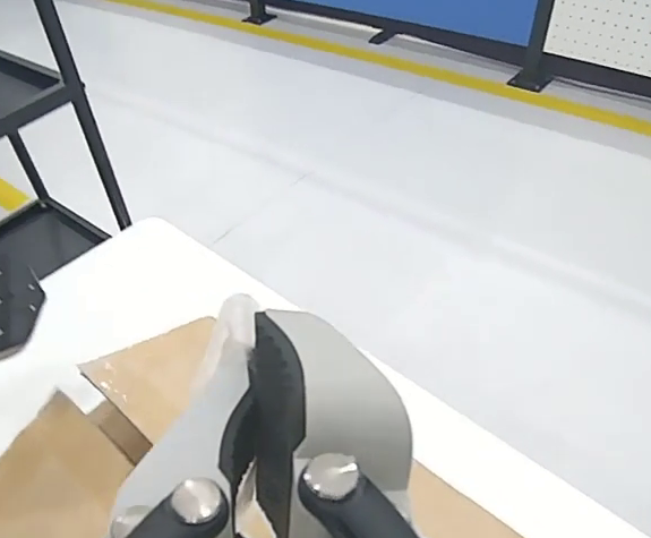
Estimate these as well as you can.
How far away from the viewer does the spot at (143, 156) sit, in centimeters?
188.6 centimeters
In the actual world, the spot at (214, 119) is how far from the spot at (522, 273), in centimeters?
124.2 centimeters
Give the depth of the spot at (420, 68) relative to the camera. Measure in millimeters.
2356 millimeters
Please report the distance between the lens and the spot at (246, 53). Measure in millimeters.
2492 millimeters
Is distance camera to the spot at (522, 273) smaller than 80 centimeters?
no
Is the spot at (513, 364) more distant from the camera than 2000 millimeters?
no
